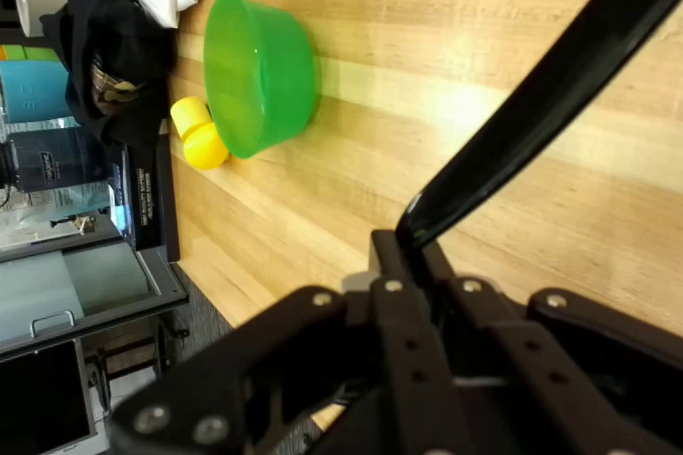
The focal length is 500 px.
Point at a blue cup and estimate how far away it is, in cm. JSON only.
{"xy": [35, 90], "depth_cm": 67.2}
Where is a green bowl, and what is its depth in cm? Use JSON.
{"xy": [295, 79], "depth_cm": 34.4}
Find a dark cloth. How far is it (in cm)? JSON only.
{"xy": [118, 42], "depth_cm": 54.9}
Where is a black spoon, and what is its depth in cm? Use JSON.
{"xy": [532, 127], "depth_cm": 11.2}
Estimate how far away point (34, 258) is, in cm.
366.3
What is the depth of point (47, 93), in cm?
68.2
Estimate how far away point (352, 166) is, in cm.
35.6
